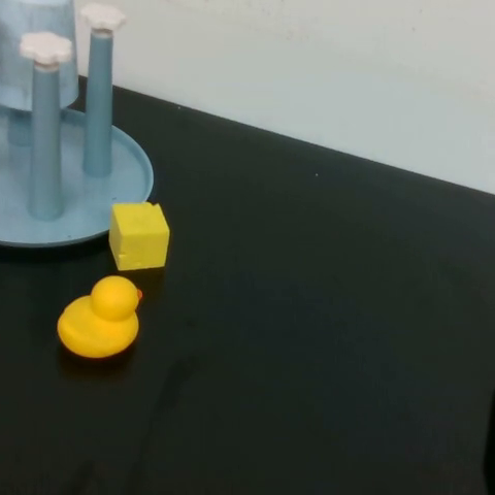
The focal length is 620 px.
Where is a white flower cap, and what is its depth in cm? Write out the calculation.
Location: (47, 48)
Edges: (20, 48), (71, 48)
Size in the image = 71 - 20 = 51 px
Physical size: about 2.6 cm
Distance from the camera = focal length * physical size / size in the image = 620 * 2.6 / 51 = 31.6 cm
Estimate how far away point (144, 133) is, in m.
0.50
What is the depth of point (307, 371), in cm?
36.0
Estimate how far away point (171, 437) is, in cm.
30.8
